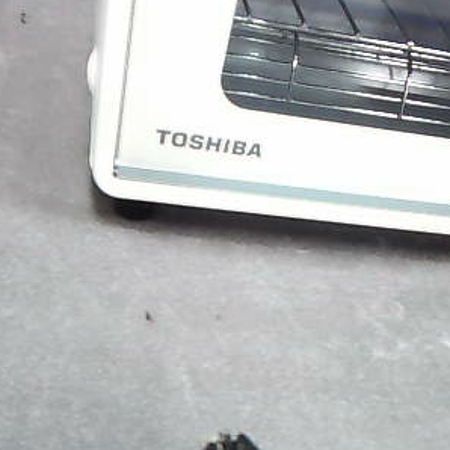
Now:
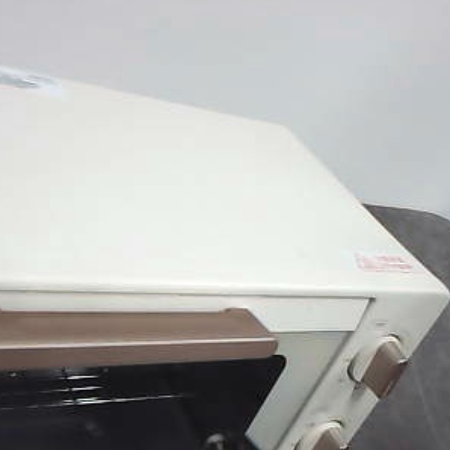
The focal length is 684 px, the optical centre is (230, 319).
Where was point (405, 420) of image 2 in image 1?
out of view
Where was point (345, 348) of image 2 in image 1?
out of view
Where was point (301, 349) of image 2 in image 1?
out of view
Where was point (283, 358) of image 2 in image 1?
out of view
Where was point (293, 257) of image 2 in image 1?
out of view
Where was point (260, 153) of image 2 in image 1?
out of view
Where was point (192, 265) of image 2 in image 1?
out of view
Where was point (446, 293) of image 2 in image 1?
out of view
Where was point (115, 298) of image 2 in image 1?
out of view
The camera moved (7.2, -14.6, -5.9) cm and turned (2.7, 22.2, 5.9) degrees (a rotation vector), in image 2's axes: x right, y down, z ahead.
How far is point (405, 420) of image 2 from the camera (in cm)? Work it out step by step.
Match in image 1: out of view, so can't triangulate
Estimated depth ≈ 63.9 cm
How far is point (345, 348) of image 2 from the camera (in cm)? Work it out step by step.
Match in image 1: out of view, so can't triangulate
Estimated depth ≈ 38.0 cm
